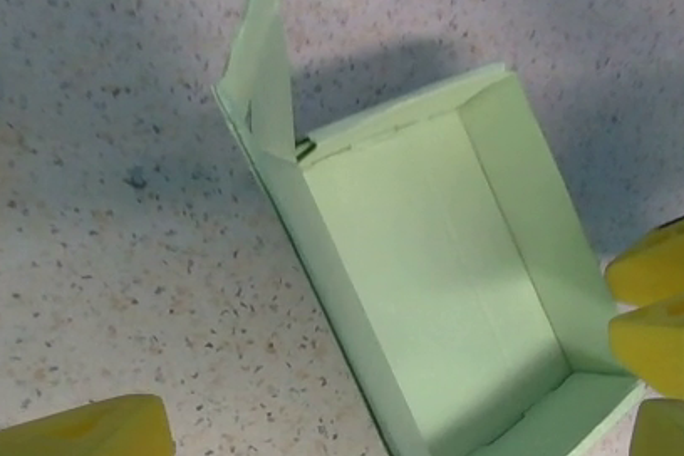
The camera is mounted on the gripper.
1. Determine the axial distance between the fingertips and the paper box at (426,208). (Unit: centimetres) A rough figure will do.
19 centimetres
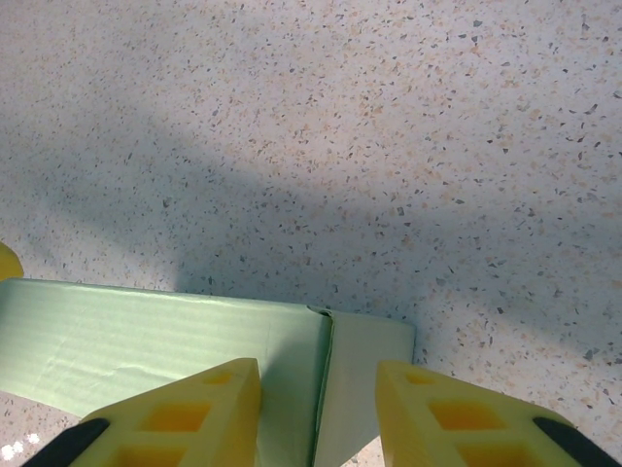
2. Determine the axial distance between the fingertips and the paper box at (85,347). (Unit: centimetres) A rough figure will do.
3 centimetres
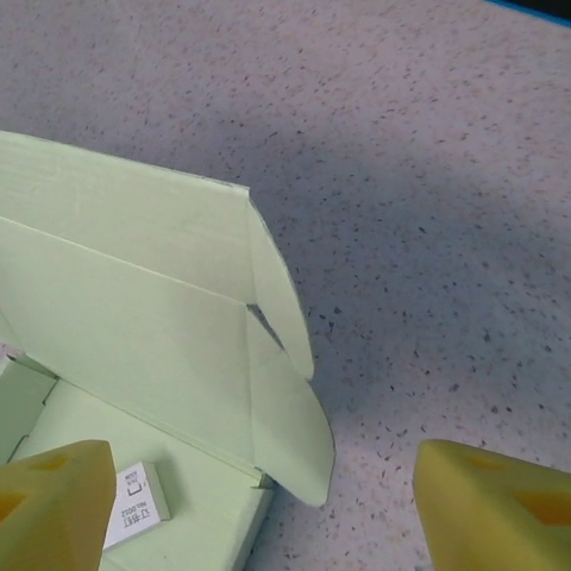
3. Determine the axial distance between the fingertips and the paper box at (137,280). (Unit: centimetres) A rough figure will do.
6 centimetres
